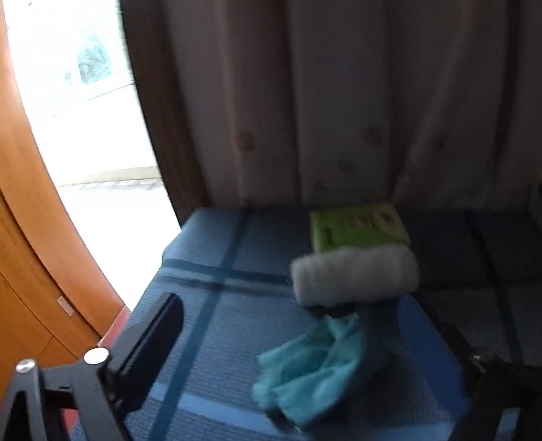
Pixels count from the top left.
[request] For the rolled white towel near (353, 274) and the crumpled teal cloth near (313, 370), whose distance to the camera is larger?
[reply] the rolled white towel
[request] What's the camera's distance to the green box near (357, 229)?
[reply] 20.0 cm
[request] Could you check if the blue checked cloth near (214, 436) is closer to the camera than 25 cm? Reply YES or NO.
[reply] YES
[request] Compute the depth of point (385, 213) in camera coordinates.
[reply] 20.9 cm
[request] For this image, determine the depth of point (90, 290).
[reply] 99.1 cm
